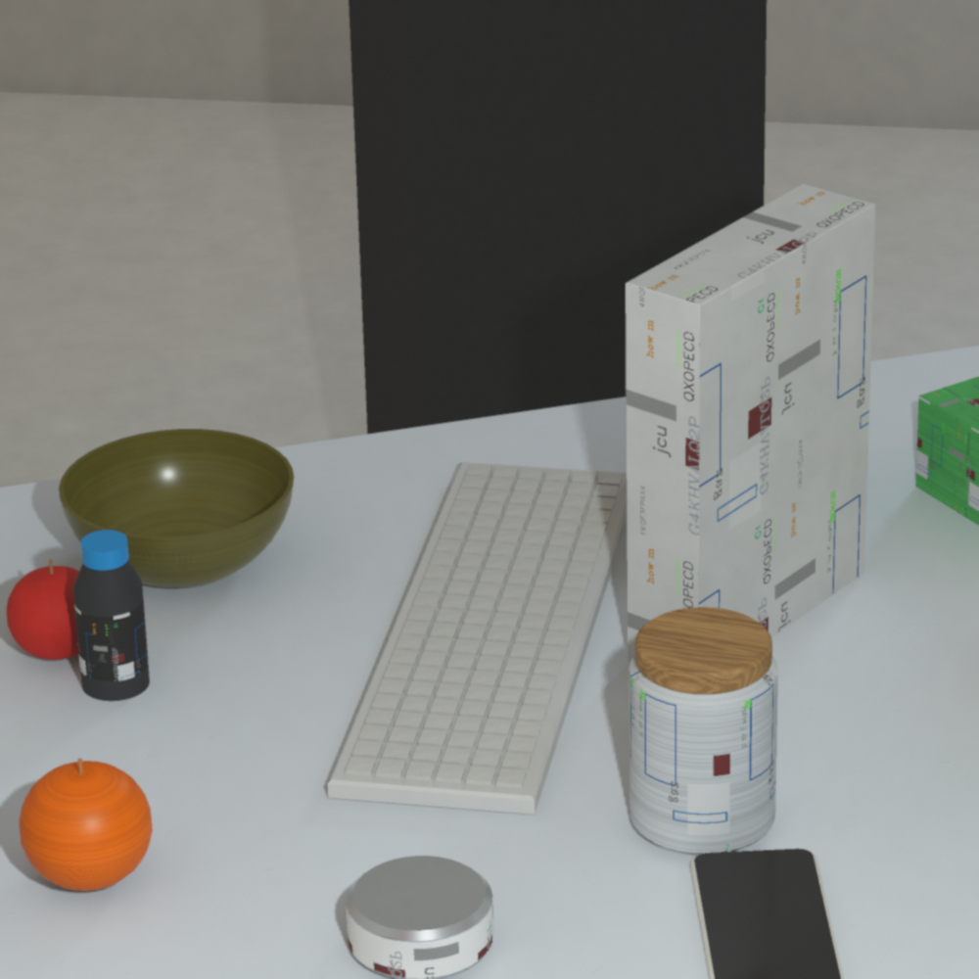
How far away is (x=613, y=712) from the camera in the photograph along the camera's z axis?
2347 millimetres

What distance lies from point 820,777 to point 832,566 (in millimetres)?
231

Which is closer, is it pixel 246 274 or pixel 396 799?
pixel 396 799

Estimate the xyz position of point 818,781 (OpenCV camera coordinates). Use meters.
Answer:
(0.205, 0.182, 2.269)

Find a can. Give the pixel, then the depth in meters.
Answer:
[420, 917], 2.086 meters

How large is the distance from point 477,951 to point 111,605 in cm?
39.0

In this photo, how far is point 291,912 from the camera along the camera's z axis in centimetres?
215.5

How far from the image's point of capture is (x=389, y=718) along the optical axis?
2.31 metres

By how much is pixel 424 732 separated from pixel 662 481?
22.0 centimetres

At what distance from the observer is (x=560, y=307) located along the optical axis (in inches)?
136.95

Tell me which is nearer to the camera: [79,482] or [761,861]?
[761,861]

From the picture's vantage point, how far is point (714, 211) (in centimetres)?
347.6

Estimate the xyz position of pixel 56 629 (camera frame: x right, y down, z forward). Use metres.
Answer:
(-0.284, 0.092, 2.388)

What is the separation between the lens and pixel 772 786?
2202 millimetres

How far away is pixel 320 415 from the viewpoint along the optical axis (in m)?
4.52

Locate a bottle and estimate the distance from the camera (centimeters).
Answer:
(110, 620), 234.5 centimeters

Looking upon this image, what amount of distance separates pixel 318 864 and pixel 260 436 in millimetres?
2302

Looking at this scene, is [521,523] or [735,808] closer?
[735,808]

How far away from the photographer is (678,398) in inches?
89.82
